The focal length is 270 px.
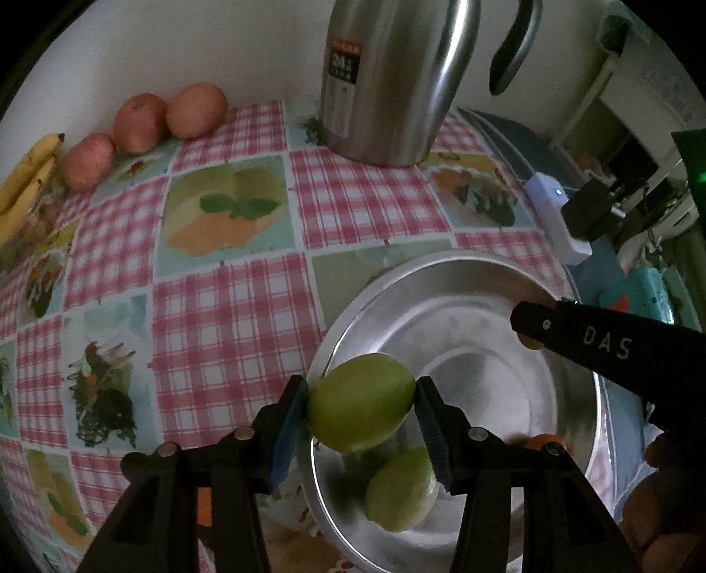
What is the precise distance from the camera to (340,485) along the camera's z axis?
0.13m

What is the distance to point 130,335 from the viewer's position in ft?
0.48

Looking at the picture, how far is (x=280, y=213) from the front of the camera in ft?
0.64

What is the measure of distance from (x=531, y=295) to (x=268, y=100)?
1.213 feet

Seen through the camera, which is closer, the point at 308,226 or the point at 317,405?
the point at 317,405

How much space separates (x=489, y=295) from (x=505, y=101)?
1.320ft

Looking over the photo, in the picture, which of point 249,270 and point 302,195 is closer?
point 249,270

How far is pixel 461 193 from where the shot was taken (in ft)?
0.77

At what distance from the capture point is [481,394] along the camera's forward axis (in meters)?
0.17

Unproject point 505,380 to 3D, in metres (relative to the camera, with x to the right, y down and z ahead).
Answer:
(0.112, 0.053, 0.179)

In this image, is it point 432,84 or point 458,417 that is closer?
point 458,417

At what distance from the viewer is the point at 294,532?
0.12 metres

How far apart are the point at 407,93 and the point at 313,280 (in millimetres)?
168

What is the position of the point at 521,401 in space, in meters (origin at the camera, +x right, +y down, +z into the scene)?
(0.128, 0.071, 0.175)

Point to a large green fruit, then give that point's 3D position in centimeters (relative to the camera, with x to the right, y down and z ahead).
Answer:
(361,402), at (0.1, 3.5, 9.7)

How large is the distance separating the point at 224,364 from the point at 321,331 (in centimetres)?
6.7

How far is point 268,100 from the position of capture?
258mm

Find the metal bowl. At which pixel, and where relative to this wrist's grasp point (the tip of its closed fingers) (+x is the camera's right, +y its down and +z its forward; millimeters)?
[569,397], offset (179, 39, 37)

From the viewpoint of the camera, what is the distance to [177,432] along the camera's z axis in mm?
134
